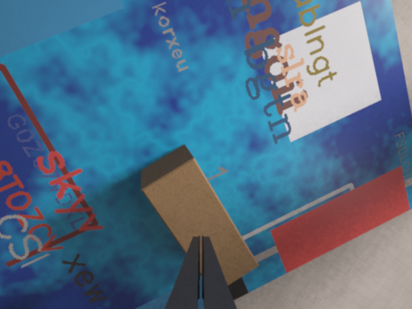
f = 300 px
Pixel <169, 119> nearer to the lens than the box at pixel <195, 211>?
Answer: Nope.
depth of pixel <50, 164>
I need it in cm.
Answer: 17.3 cm.
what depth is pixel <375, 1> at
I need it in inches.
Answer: 7.5 in.
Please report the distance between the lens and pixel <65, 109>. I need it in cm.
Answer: 16.8 cm.
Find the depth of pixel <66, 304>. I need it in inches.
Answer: 7.7 in.
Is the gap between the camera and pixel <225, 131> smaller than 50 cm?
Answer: Yep.
